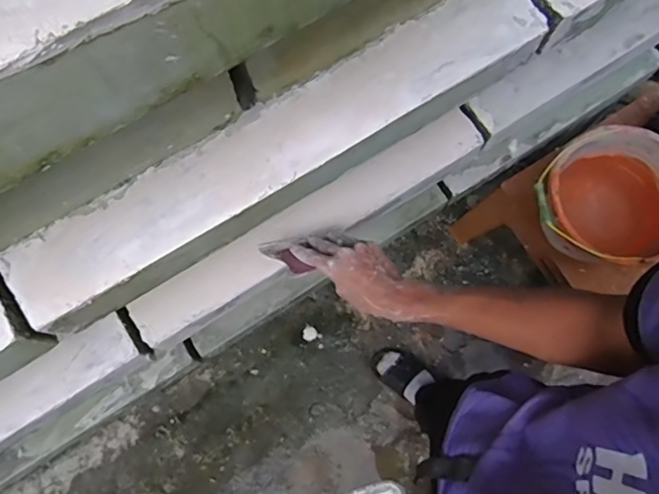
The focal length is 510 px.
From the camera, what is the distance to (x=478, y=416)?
551mm

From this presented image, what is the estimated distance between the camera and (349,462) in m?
1.427

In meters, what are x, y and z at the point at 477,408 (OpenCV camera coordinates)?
(0.166, 0.181, 0.560)

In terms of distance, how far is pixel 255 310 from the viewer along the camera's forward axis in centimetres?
104.0

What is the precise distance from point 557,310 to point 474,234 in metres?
0.967

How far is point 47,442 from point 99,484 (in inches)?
21.44

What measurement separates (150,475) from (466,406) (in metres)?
1.153

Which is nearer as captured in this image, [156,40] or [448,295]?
[156,40]

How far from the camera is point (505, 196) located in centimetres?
112.6

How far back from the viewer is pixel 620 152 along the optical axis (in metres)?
1.000

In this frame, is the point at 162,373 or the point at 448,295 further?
the point at 162,373

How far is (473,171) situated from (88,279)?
32.70 inches

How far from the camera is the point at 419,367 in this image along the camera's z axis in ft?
4.807

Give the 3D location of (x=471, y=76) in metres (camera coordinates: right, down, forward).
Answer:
(0.149, -0.178, 0.524)

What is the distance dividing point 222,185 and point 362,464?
1165 mm

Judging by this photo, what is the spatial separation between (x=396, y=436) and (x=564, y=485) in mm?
1117

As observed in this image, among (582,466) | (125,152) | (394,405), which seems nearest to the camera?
(582,466)

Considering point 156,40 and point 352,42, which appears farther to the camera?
point 352,42

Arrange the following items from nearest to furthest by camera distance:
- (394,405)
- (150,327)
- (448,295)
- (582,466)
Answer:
(582,466), (448,295), (150,327), (394,405)

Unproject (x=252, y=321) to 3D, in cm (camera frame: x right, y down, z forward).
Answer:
(-15.6, 15.2, 103.8)

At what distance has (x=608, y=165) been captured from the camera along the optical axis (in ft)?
3.416

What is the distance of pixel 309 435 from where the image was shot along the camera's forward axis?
4.764 ft

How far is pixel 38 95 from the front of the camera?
237 mm
